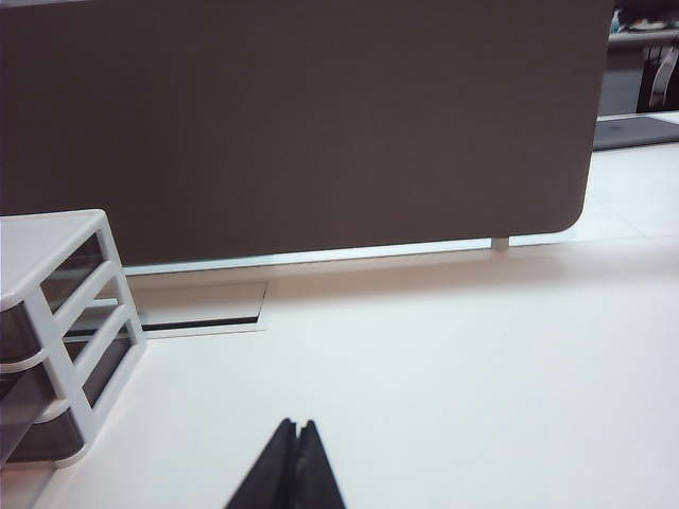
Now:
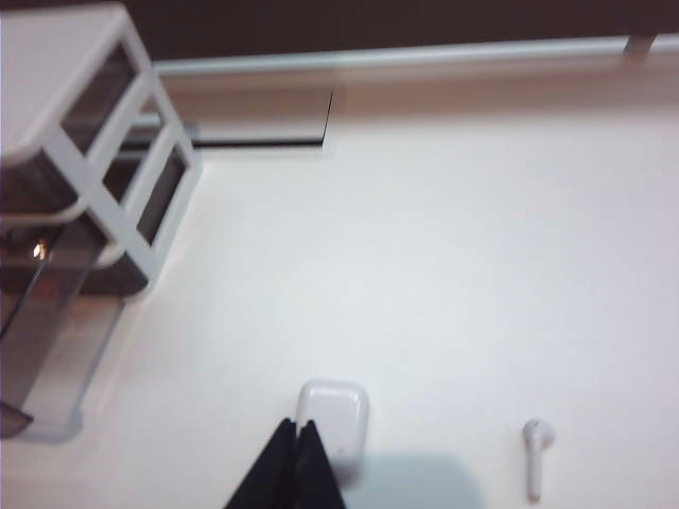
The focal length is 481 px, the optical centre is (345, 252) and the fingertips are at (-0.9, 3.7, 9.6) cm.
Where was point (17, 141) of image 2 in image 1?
[4, 294]
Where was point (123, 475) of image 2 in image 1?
out of view
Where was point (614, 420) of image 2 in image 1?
out of view
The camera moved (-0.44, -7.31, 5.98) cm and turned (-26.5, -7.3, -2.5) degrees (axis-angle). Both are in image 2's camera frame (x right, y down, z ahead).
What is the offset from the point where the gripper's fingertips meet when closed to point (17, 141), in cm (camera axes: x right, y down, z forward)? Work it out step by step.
Same point in image 1: (4, 294)
Lens distortion: small
Corrected for the turn = (4, 294) rotated by (26.5, 7.3, 2.5) degrees = (72, 54)
Shift in y = 54 − 141 = -87 px
Pixels from centre = 54 − 252 = -198 px
Depth = (focal length × move down − pixels from centre × move ahead) / shift = (481 × (-7.31) − (-198) × 5.98) / (-87) = (-3516.11 − (-1184.04)) / (-87) = -2332.07 / (-87) = 26.8 cm
Right of the camera = (x − centre x) × depth / focal length = (17 − 345) × 26.8 / 481 = -18.3 cm
Down from the camera = (y − centre y) × depth / focal length = (141 − 252) × 26.8 / 481 = -6.2 cm
From the fingertips = (right, down, depth) − fingertips = (-18.3, -6.2, 26.8) − (-0.9, 3.7, 9.6) = (-17.4, -9.9, 17.2) cm
Would closing now pinch that exact spot? no
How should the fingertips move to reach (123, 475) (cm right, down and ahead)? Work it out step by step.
Same point in image 1: out of view, so can't triangulate
Estimated depth ≈ 30.1 cm
Right of the camera ≈ -13.8 cm
Down from the camera ≈ 13.8 cm
From the fingertips = (right, down, depth) − fingertips = (-13.8, 13.8, 30.1) − (-0.9, 3.7, 9.6) = (-12.9, 10.1, 20.5) cm
Would closing now pinch that exact spot? no
